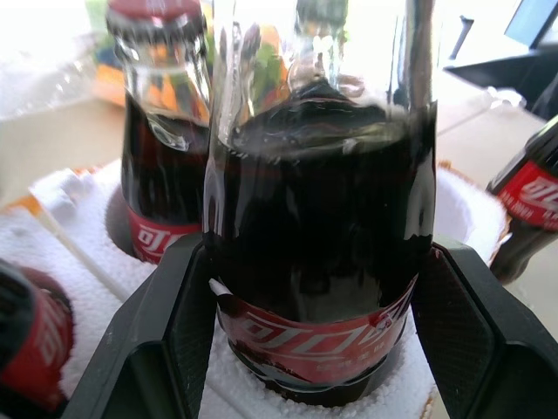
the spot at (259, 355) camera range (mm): 82
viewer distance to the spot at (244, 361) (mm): 91
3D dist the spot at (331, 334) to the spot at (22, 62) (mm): 382
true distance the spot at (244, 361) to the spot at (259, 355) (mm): 11
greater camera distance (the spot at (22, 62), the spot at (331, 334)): spot at (22, 62)
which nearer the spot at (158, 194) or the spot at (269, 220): spot at (269, 220)
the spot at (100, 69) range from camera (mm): 359
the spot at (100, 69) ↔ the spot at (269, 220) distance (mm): 379
